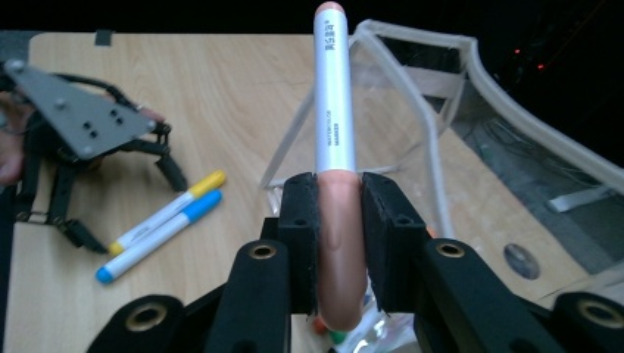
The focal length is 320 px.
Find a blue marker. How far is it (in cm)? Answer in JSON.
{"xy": [205, 203], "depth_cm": 33.4}
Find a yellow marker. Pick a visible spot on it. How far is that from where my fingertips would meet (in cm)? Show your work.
Where the fingertips would meet: at (336, 195), depth ≈ 11.2 cm
Yellow marker: at (214, 180), depth ≈ 35.5 cm
Forward = object depth − fingertip depth = 35.5 − 11.2 = 24.3 cm
Right of the fingertips ≈ -11.7 cm
Down from the fingertips ≈ -0.3 cm
Total distance = √(forward² + right² + down²) = √(24.3² + (-11.7)² + (-0.3)²) = 27.0 cm
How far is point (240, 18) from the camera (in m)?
1.20
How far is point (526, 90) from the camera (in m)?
1.84
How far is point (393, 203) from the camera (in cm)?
8.1
